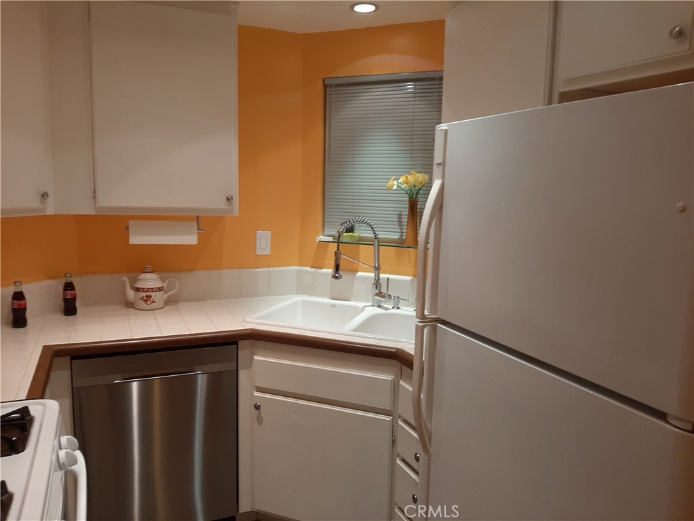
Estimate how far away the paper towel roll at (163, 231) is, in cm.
231.8
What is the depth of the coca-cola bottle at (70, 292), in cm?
236.6
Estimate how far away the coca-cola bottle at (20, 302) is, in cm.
215.1
